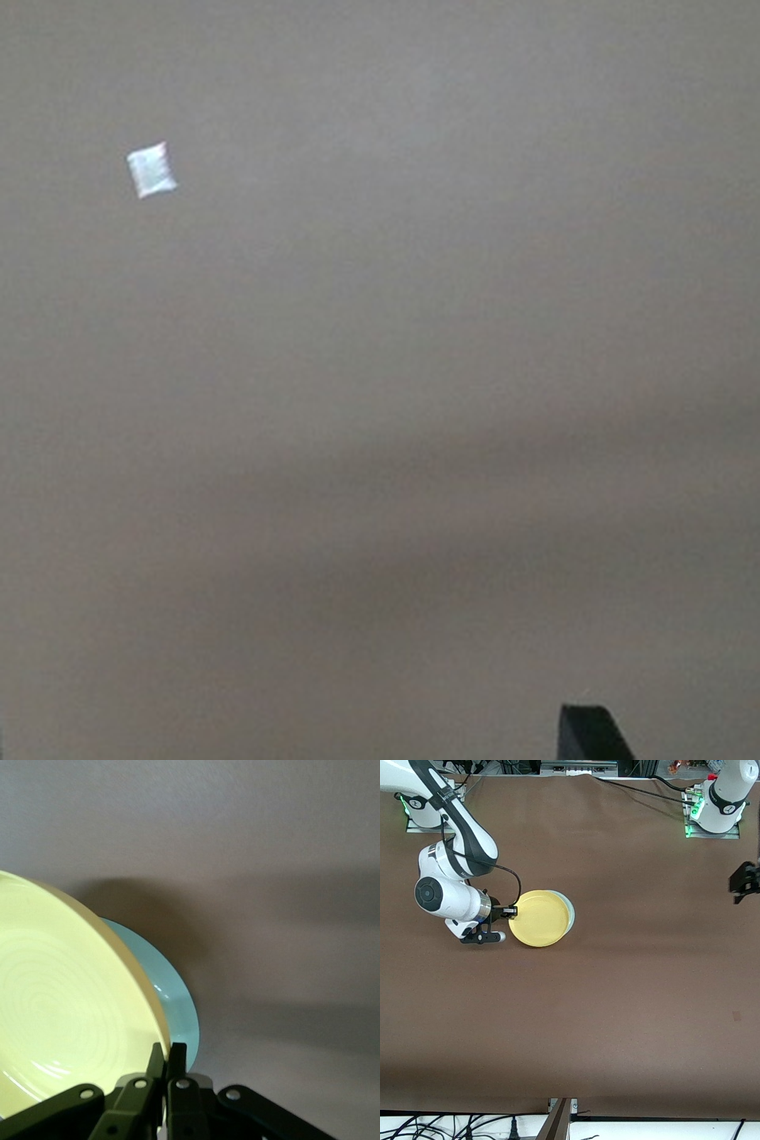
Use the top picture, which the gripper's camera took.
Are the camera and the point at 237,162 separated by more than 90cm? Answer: No.
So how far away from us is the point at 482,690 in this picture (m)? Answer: Roughly 0.65m.
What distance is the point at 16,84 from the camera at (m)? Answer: Roughly 0.60m.
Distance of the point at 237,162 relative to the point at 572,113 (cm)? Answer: Roughly 21cm.
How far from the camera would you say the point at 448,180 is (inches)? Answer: Roughly 24in.
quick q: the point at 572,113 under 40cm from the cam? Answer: No.
